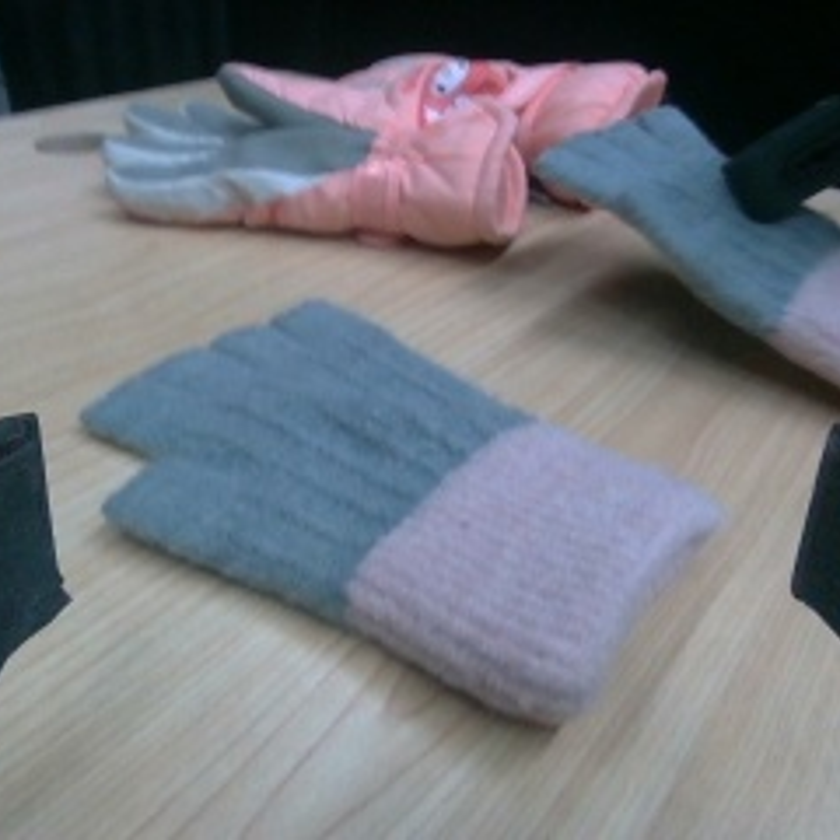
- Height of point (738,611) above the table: 0 mm
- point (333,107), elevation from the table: 47 mm
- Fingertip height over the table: 61 mm
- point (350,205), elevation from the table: 20 mm
